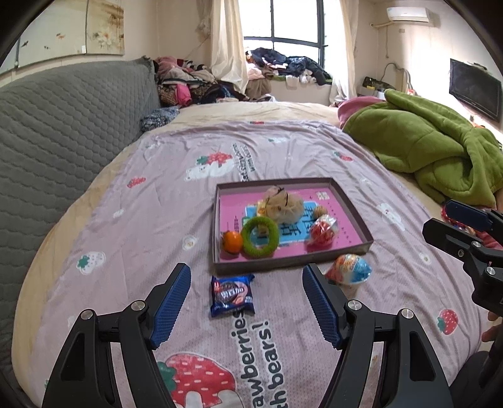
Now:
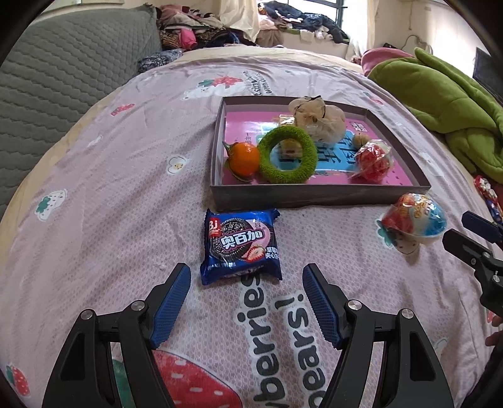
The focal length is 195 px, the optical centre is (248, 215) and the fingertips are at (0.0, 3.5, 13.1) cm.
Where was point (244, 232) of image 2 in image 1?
[233, 289]
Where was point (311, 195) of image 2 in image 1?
[275, 263]
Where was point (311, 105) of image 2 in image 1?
[277, 198]
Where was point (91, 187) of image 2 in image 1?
[126, 254]
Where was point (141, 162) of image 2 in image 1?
[163, 239]
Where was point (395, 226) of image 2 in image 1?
[332, 277]
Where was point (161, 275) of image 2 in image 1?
[187, 313]
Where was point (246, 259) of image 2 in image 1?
[235, 303]
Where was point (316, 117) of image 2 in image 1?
[280, 206]
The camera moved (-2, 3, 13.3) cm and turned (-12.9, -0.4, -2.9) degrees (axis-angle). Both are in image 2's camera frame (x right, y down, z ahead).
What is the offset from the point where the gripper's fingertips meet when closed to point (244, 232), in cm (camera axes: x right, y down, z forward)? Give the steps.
Match in image 1: (233, 289)
Lens distortion: too large to triangulate
Depth ≈ 15.8 cm
Right of the camera = (x − centre x) × depth ÷ focal length = (244 − 248) × 15.8 ÷ 195 = -0.3 cm
Down from the camera = (y − centre y) × depth ÷ focal length = (232 − 215) × 15.8 ÷ 195 = 1.4 cm
Offset = (right, down, depth) − fingertips = (-0.3, 1.4, 15.8) − (0.0, 3.5, 13.1) = (-0.3, -2.1, 2.7) cm
Between the fingers? no
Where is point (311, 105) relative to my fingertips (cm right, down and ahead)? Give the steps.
Match in image 1: (277, 198)
Lens distortion: too large to triangulate
Depth ≈ 20.7 cm
Right of the camera ≈ 8.0 cm
Down from the camera ≈ -13.9 cm
Offset = (right, down, depth) − fingertips = (8.0, -13.9, 20.7) − (0.0, 3.5, 13.1) = (8.0, -17.4, 7.6) cm
Between the fingers? no
